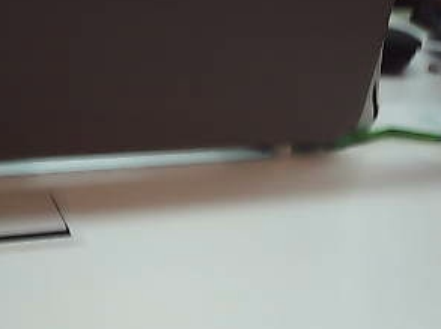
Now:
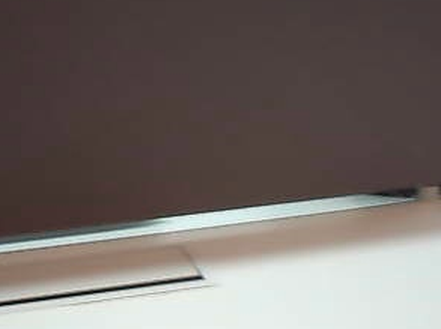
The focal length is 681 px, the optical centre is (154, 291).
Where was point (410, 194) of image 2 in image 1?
[266, 150]
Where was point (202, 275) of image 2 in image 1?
[68, 230]
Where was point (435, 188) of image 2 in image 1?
[288, 148]
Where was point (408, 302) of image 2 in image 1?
[247, 275]
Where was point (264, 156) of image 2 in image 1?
[136, 109]
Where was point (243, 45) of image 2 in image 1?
[123, 1]
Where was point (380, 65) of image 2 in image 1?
[251, 32]
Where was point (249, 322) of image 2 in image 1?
[108, 288]
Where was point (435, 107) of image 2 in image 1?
[297, 76]
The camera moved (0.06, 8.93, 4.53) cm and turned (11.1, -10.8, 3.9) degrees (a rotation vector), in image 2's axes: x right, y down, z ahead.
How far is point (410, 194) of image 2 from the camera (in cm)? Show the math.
Match in image 1: (266, 150)
Lens distortion: small
Corrected for the turn = (266, 150) rotated by (-11.1, 10.8, -3.9) degrees = (394, 269)
Disparity in y = 269 − 194 = 75 px
Pixels from centre = 269 − 291 = -22 px
Depth = (focal length × move down − pixels from centre × move ahead) / disparity = (681 × 8.93 − (-22) × 4.53) / 75 = (6081.33 − (-99.66)) / 75 = 6180.99 / 75 = 82.4 cm
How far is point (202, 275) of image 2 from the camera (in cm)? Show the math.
Match in image 1: (68, 230)
Lens distortion: small
Corrected for the turn = (68, 230) rotated by (-11.1, 10.8, -3.9) degrees = (198, 364)
Disparity in y = 364 − 275 = 89 px
Pixels from centre = 364 − 291 = 73 px
Depth = (focal length × move down − pixels from centre × move ahead) / disparity = (681 × 8.93 − 73 × 4.53) / 89 = (6081.33 − 330.69) / 89 = 5750.64 / 89 = 64.6 cm
